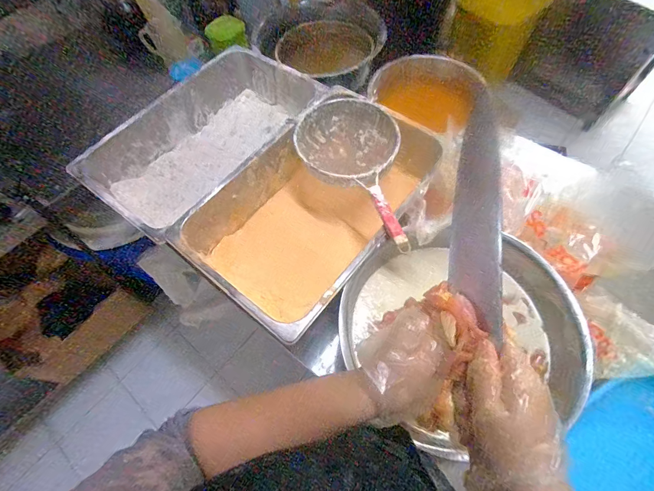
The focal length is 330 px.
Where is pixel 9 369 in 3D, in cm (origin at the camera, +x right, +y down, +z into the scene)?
(-101.0, 39.3, 104.6)

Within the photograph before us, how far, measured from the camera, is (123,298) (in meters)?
1.140

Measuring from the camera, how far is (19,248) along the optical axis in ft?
2.782

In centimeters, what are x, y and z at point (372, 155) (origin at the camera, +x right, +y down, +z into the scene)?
(10.6, -20.8, 76.1)

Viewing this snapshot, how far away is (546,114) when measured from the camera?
6.140 feet

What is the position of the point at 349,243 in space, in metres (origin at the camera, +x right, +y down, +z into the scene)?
(0.049, -0.005, 0.723)

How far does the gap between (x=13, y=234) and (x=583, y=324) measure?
1.214 metres

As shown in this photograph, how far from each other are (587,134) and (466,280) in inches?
85.05

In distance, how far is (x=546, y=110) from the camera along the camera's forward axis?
1859mm

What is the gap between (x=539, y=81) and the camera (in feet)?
5.848

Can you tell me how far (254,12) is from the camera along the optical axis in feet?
3.217

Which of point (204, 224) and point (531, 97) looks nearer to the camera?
point (204, 224)

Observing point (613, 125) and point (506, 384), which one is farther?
point (613, 125)

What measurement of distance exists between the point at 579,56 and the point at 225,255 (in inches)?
80.79

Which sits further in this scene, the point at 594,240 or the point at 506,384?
the point at 594,240

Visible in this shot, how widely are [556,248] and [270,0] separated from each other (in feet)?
3.327

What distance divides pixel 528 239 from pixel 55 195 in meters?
1.072

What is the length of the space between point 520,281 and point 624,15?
1.818 meters

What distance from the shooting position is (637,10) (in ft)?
4.997

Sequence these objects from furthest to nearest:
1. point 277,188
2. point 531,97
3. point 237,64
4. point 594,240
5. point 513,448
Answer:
point 531,97 > point 237,64 > point 277,188 > point 594,240 > point 513,448

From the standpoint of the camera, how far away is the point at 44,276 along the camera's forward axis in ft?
3.235

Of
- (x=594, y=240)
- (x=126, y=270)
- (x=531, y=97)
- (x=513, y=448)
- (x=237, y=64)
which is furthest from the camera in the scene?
(x=531, y=97)

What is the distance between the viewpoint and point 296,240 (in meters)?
0.743
